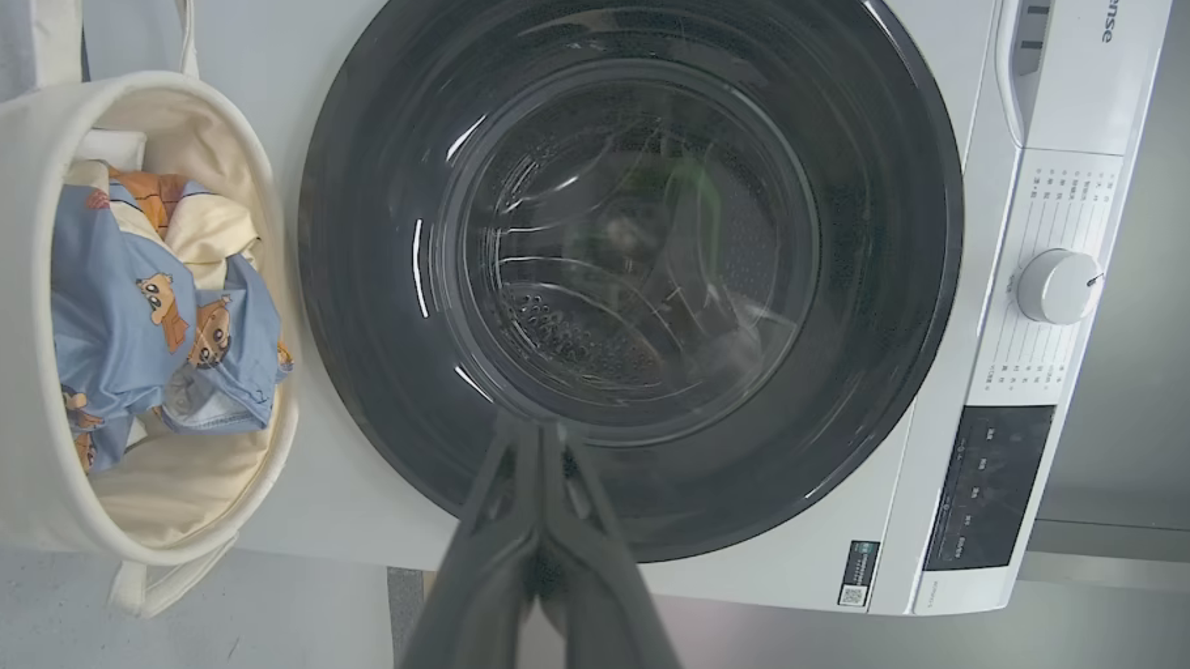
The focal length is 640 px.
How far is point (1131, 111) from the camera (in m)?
0.427
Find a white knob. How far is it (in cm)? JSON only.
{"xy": [1057, 289], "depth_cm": 45.4}
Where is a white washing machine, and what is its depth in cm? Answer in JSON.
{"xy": [701, 156], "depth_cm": 49.0}
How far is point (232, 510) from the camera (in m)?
0.450
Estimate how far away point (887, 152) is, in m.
0.432
